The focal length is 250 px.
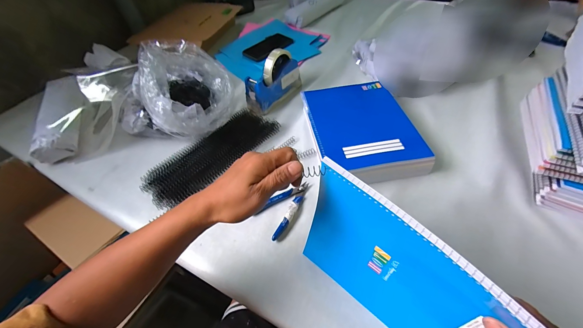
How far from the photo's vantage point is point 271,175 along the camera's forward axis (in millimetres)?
258

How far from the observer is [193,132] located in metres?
0.481

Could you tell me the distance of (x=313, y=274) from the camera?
37.4cm

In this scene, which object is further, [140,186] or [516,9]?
[516,9]

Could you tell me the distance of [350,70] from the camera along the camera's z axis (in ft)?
2.343

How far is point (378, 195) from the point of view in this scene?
0.234 metres

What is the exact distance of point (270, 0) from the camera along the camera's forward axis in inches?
43.06

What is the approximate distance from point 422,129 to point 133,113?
647 mm

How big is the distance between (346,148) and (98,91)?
28.03 inches

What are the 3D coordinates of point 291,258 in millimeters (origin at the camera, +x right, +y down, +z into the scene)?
(0, 150, 392)

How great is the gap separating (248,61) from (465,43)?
2.133 feet

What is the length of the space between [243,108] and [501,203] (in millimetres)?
558

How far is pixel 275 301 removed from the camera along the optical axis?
35.3cm

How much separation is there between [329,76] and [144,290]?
0.645m

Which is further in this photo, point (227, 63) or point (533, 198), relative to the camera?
point (227, 63)

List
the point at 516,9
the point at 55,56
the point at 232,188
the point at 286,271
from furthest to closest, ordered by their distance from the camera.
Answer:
the point at 55,56
the point at 516,9
the point at 286,271
the point at 232,188

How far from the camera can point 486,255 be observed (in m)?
0.383

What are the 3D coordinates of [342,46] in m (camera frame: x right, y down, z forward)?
(0.165, -0.381, 0.803)

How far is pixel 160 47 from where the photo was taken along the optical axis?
0.491 metres

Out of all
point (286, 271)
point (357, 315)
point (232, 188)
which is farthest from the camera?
point (286, 271)

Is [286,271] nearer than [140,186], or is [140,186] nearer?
[286,271]

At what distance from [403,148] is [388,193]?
0.288 ft

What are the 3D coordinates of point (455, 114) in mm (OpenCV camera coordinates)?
(384, -116, 580)
